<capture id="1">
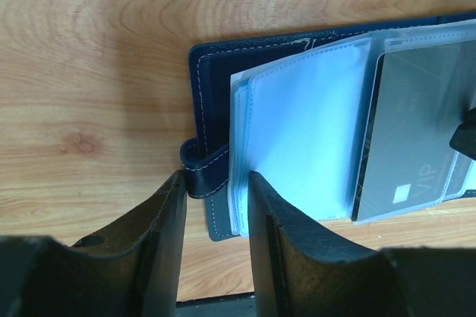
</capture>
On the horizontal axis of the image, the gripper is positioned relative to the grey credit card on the left.
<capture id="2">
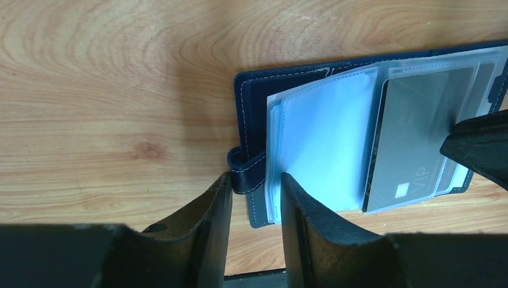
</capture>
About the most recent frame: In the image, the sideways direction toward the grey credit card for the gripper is right.
